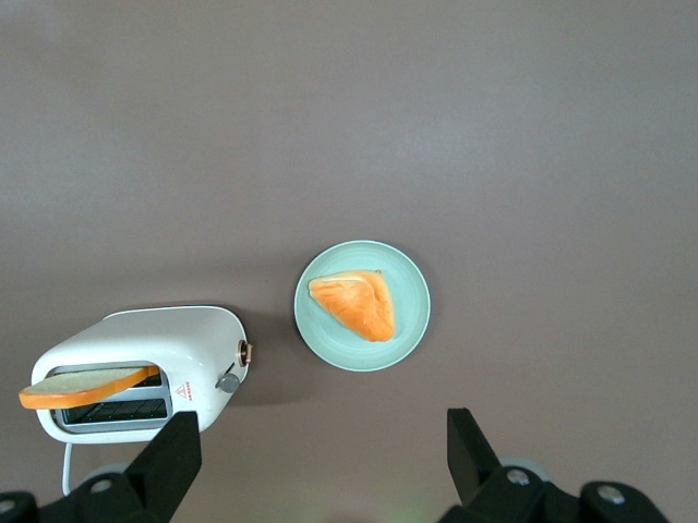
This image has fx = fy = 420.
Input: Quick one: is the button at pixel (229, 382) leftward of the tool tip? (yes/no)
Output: Yes
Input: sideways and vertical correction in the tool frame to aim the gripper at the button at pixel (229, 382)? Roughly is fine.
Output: It's 14 centimeters left and 14 centimeters down in the gripper's frame.
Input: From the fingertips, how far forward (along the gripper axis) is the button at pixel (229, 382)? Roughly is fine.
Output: Around 34 centimeters to go.
